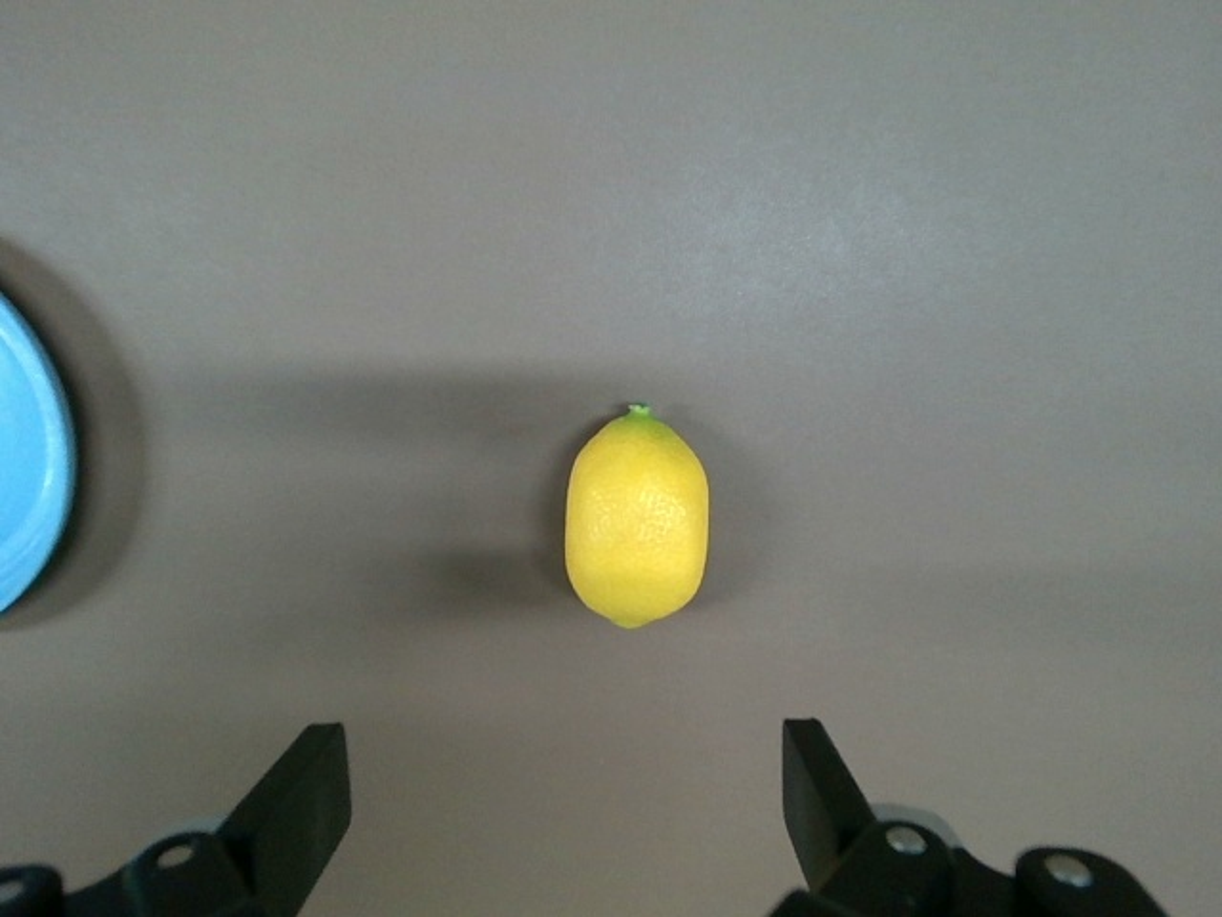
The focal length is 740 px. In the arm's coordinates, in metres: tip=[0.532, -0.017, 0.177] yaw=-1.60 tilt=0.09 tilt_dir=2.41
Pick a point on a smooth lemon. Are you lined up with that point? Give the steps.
Smooth lemon: at (638, 518)
Where the gripper would land: (603, 553)
Gap right in the picture ≈ 0.015 m
Gap up in the picture ≈ 0.014 m
Picture right, in the arm's axes = (cos(yaw), sin(yaw)) = (cos(-1.60), sin(-1.60)) = (-0.029, -1.000)
Picture up, in the arm's axes = (-sin(yaw), cos(yaw)) = (1.000, -0.029)
Move = gap right · picture right + gap up · picture up = 0.015 · (-0.029, -1.000) + 0.014 · (1.000, -0.029) = (0.014, -0.015) m
Goal = tip + move = (0.532, -0.017) + (0.014, -0.015) = (0.546, -0.032) m
Length of the move = √(0.014² + (-0.015)²) = 0.021 m
Lined up (within 0.02 m)? 0.021 ≥ 0.02, so no
